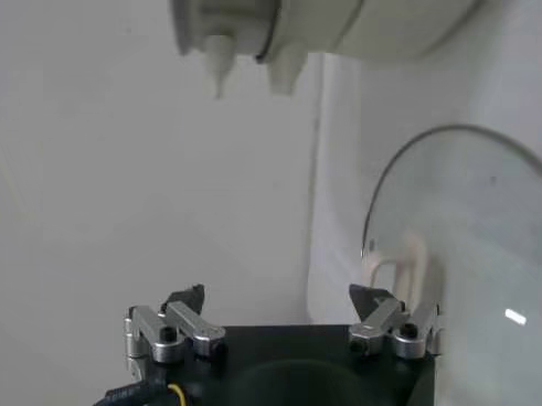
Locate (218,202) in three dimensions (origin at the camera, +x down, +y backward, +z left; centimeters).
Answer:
(-0.1, -66.0, 9.7)

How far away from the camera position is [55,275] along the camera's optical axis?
646 millimetres

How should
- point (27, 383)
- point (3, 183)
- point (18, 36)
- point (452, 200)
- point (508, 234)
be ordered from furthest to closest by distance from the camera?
point (27, 383)
point (3, 183)
point (18, 36)
point (452, 200)
point (508, 234)

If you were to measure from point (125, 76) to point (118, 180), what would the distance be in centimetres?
17.3

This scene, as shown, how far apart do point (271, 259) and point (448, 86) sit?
0.473m

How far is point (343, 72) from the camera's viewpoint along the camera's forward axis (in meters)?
0.528

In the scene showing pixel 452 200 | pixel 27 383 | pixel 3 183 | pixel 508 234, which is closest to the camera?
pixel 508 234

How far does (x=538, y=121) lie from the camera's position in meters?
0.221

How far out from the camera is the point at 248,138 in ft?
2.109

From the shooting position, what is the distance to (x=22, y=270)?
0.637 meters

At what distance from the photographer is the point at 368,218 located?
0.437 meters

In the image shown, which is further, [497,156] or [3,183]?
[3,183]

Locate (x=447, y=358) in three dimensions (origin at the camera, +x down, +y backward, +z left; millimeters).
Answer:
(125, -297, -142)

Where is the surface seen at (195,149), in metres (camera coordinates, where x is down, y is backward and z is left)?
(-0.093, -0.633, 0.132)

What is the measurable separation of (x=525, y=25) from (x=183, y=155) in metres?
0.507

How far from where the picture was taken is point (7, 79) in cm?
56.2

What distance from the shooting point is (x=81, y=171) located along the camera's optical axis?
611 millimetres

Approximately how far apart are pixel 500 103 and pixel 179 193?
20.12 inches

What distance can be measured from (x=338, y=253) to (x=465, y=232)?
0.887ft

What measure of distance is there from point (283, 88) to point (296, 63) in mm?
33

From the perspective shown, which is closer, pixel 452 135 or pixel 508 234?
pixel 508 234

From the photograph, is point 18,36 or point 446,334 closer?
point 446,334

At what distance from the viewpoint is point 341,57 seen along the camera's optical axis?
53.9cm
